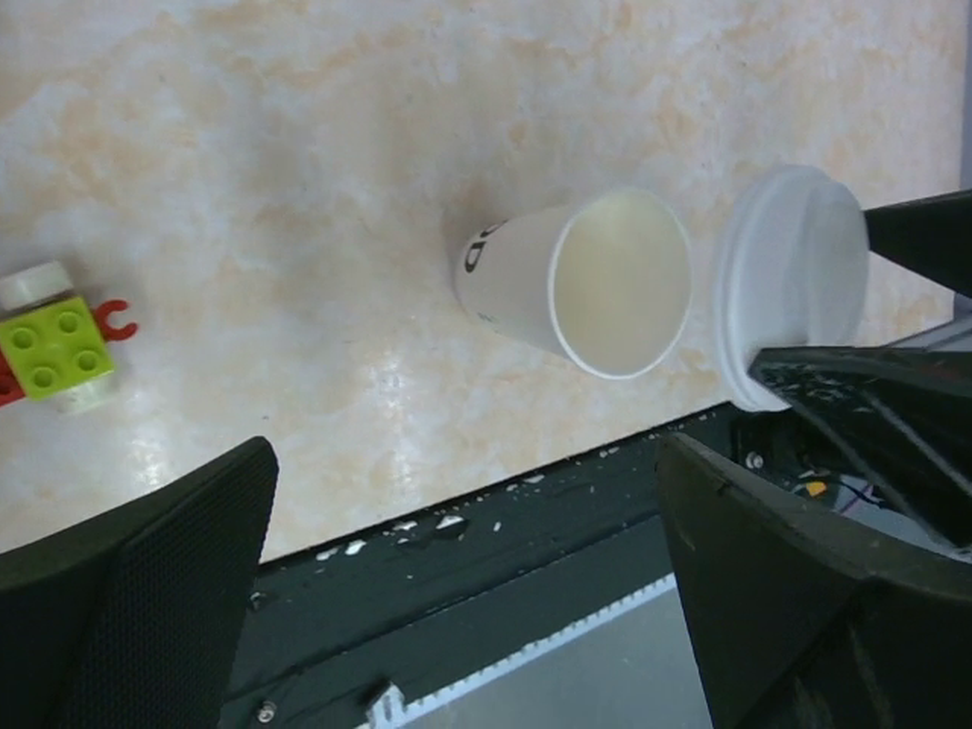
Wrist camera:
<question>Left or right of the claw is the white lid near (792,266)?</question>
<answer>right</answer>
<question>Is the white paper cup less than 10 inches away from the gripper tips or not? Return a boolean.</question>
<answer>true</answer>
<question>What is the projected distance from the fingertips to the white lid near (792,266) along the approach direction? A rough figure will do.</question>
<answer>3 inches</answer>
